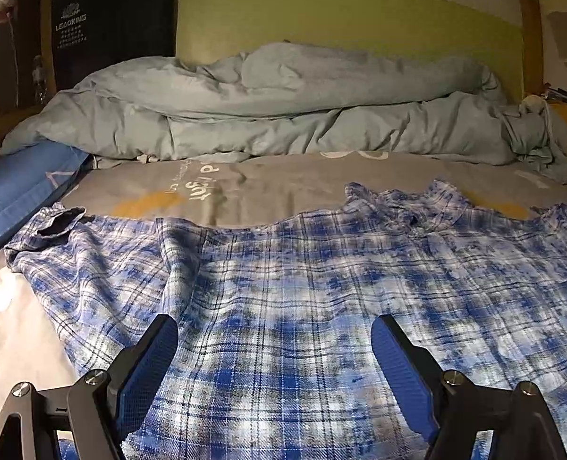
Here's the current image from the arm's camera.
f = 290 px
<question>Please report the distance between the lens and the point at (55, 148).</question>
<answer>53.6 cm</answer>
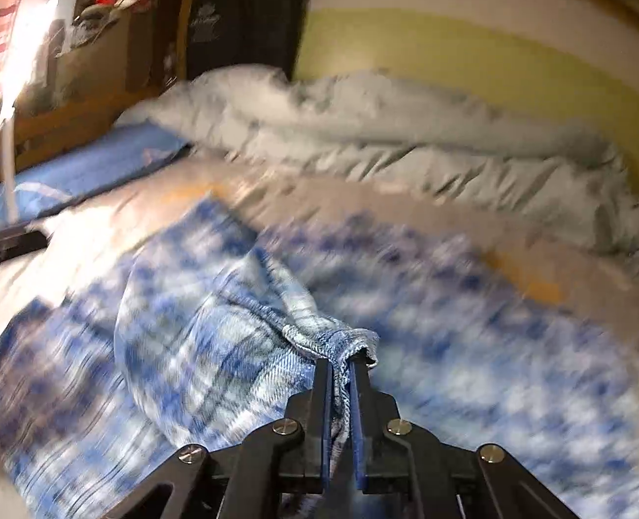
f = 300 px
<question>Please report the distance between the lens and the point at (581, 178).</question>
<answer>47.0 cm</answer>
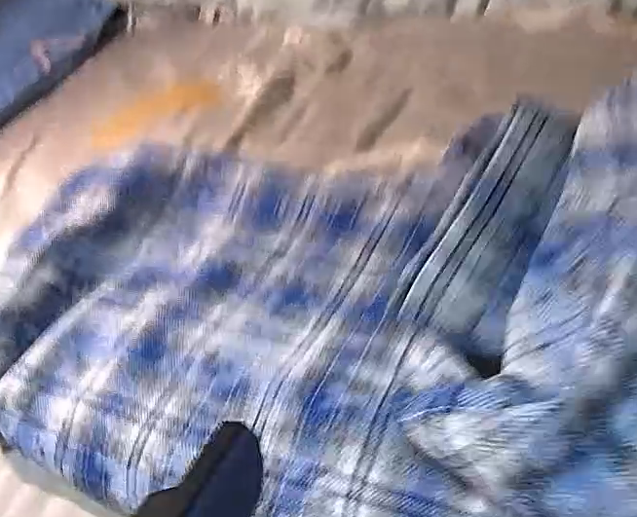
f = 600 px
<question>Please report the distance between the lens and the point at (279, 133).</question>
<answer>47.2 cm</answer>
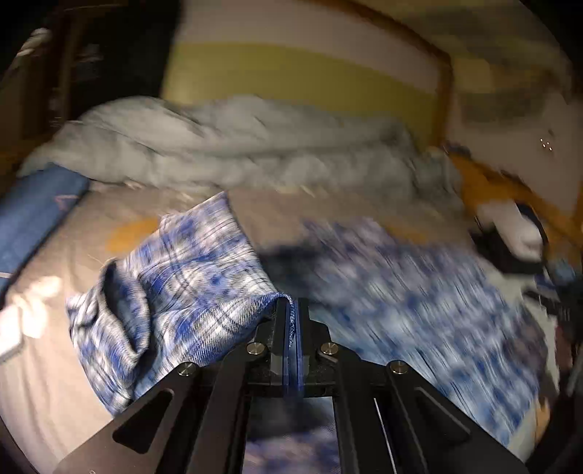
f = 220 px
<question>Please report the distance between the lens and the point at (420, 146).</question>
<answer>110.8 cm</answer>
